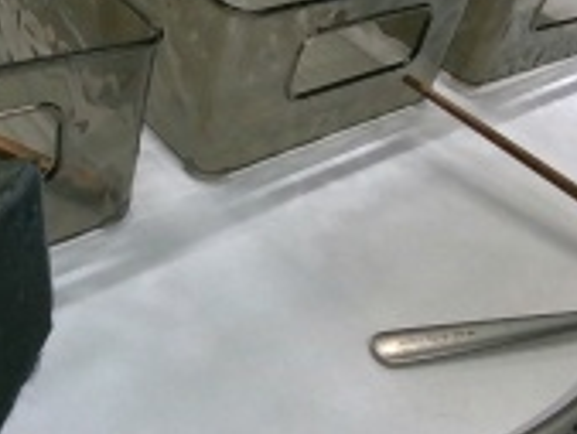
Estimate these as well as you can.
depth from camera for point [87, 340]
Tell me briefly.

227 mm.

Work out how far point [1, 25] is from the camera's viewpoint. Tell me briefly.

305 mm or so.

Which of point [435, 189] and point [503, 305] is at the front, depth-wise? Tell me briefly.

Point [503, 305] is the nearer one.

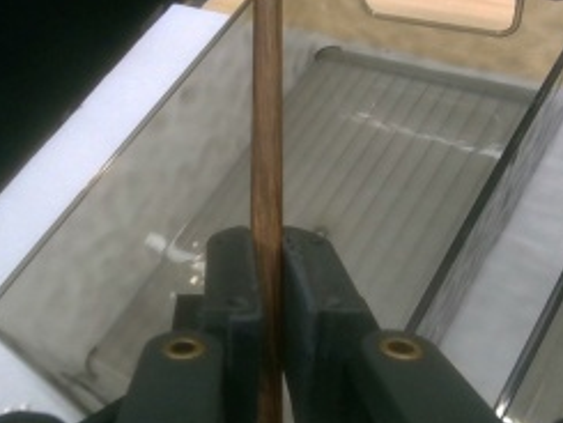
depth from camera for point [157, 329]
Tell me briefly.

258 mm.

Work out how far point [145, 272] is from the camera's viewpoint. Tell me briefly.

275 mm or so.

Which of point [380, 136] and point [65, 256] is at the front, depth-wise? Tell me briefly.

Point [65, 256] is the nearer one.

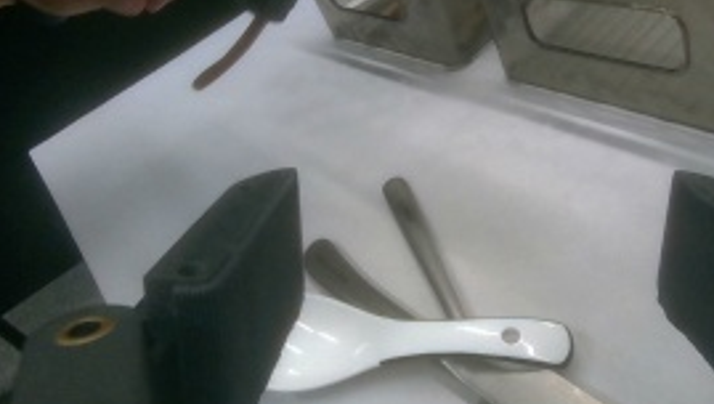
depth from camera for point [142, 171]
Tell me briefly.

430 mm.

Work out how far the white ceramic spoon at [399, 338] is from the camera's viewpoint. Tell me briefly.

218 mm or so.

Which of point [431, 280] and point [211, 333] is at the front, depth-wise? Tell me briefly.

Point [211, 333] is the nearer one.

